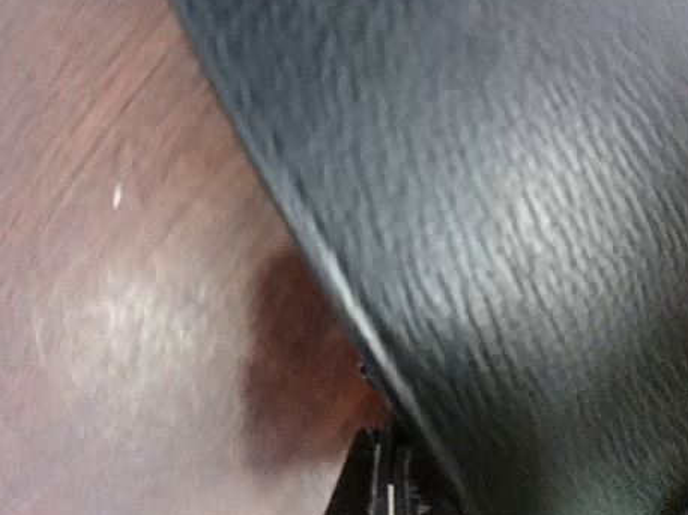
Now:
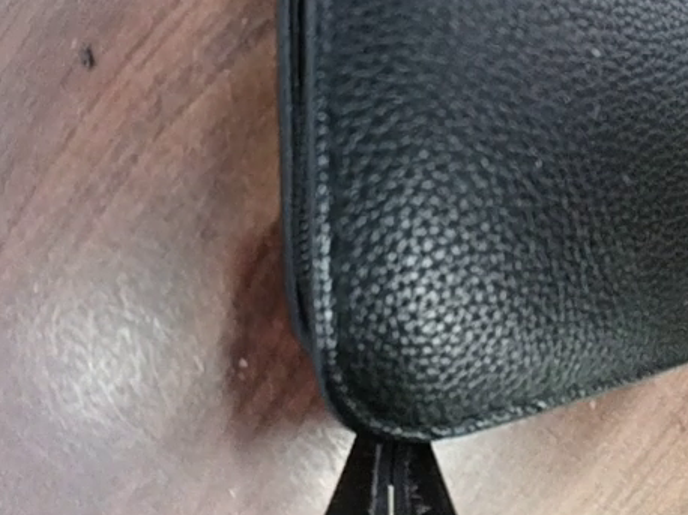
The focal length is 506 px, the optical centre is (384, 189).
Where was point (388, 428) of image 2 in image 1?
moved
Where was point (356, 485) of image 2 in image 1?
on the gripper
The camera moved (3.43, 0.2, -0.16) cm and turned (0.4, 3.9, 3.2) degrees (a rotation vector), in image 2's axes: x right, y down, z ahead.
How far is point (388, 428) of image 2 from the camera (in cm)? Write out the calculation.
Match in image 1: it moved, so can't triangulate
Depth by eye: about 8.0 cm
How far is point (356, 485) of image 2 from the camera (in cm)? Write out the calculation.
Match in image 1: it moves with the camera, so can't triangulate
Depth by eye: about 7.1 cm
